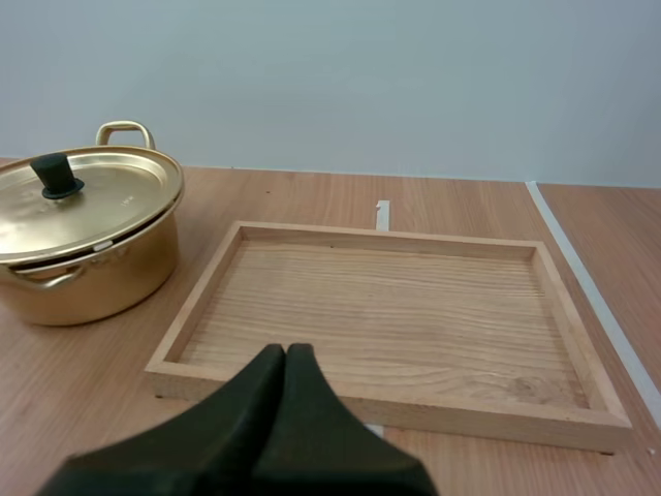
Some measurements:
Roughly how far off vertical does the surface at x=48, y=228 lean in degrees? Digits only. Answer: 86
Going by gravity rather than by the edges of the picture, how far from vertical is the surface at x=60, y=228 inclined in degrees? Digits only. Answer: 86
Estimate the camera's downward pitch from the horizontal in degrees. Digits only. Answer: 37
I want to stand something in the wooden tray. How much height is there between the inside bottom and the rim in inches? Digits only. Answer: 0.6
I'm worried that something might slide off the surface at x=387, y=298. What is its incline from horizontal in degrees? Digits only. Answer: 0
